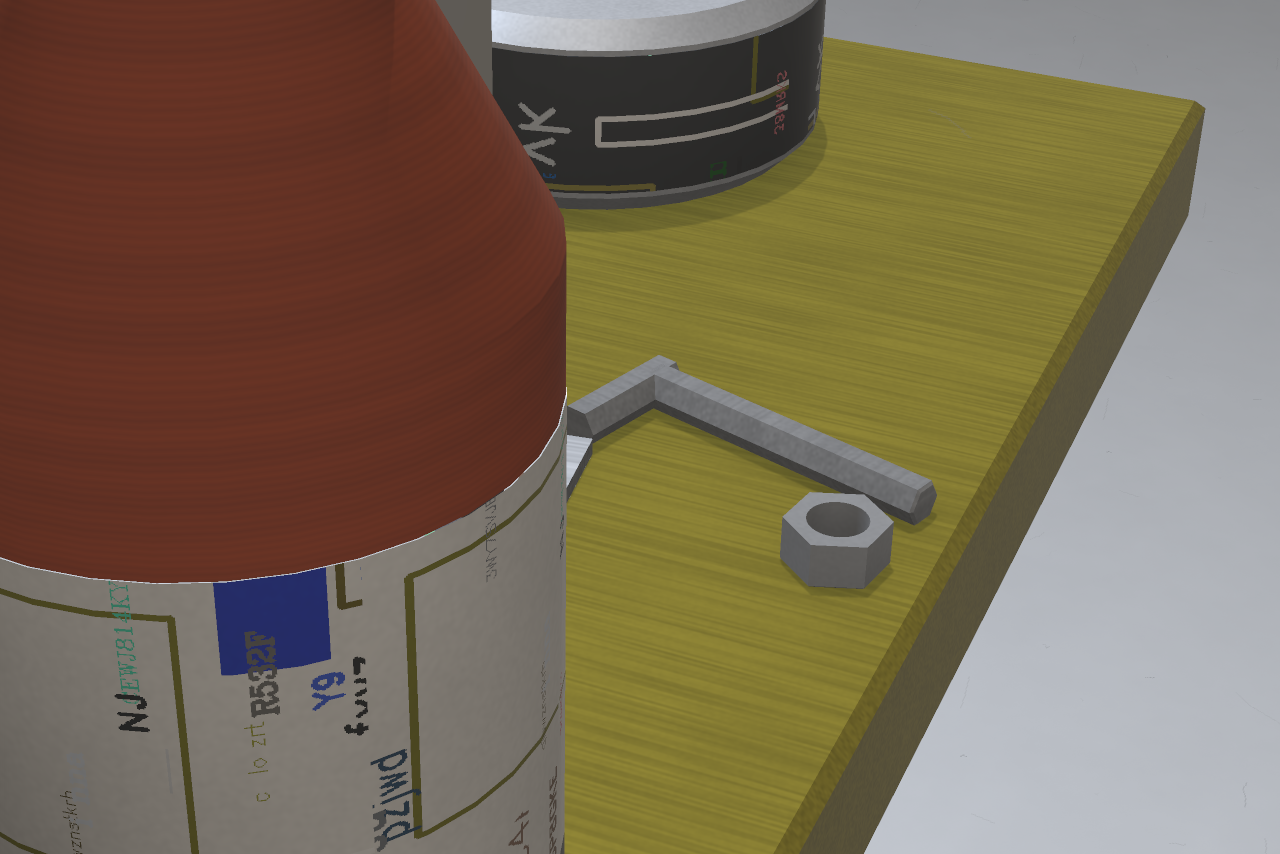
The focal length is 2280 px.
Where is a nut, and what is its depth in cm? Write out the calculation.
Position in the image: (836, 540)
Edges: (781, 538), (891, 543)
Span in pixels = sqrt((891 - 781)**2 + (543 - 538)**2) = 110 px
Actual span ~ 1.5 cm
Depth = focal length * actual span / span in pixels = 2280 * 1.5 / 110 = 31.1 cm
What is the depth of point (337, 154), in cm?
15.3
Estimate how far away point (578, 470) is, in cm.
32.2
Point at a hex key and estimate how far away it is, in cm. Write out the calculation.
Position in the image: (751, 435)
Edges: (595, 390), (915, 473)
Span in pixels = sqrt((915 - 595)**2 + (473 - 390)**2) = 331 px
Actual span ~ 4.9 cm
Depth = focal length * actual span / span in pixels = 2280 * 4.9 / 331 = 33.8 cm
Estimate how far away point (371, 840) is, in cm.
17.3
